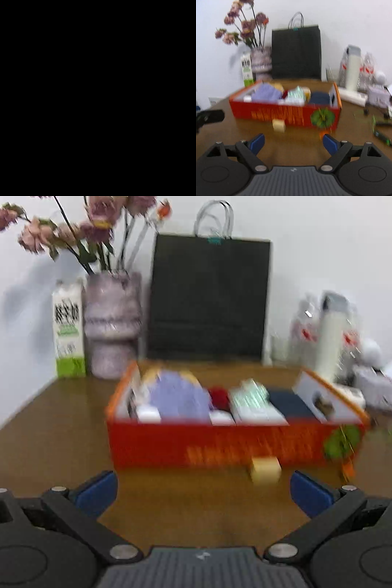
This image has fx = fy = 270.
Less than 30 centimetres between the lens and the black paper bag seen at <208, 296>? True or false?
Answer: false
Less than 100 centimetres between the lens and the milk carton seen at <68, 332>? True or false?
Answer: true
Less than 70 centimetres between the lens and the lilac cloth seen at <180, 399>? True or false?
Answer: true
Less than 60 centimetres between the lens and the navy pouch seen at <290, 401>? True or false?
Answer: true
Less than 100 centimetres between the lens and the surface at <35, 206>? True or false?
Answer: true
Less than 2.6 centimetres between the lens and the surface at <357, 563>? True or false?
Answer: false
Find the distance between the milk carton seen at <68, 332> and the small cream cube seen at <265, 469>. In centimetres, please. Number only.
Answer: 50.3
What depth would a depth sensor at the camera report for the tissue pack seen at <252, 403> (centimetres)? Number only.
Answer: 39.0
